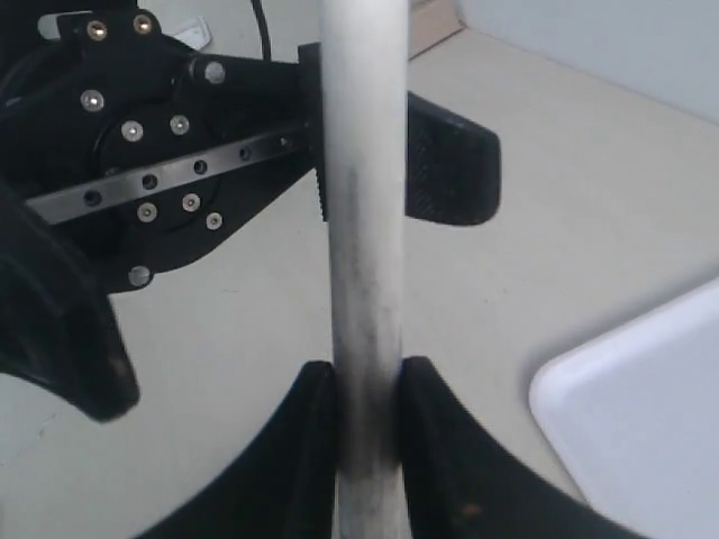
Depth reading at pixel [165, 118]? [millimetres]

Approx. 165 millimeters

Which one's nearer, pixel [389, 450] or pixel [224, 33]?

Pixel [389, 450]

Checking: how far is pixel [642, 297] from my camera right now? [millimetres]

Approx. 365 millimeters

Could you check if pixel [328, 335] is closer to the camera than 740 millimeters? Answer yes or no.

Yes

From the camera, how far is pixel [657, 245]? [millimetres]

Approx. 388 millimeters

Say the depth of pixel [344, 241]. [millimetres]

Approx. 95 millimeters

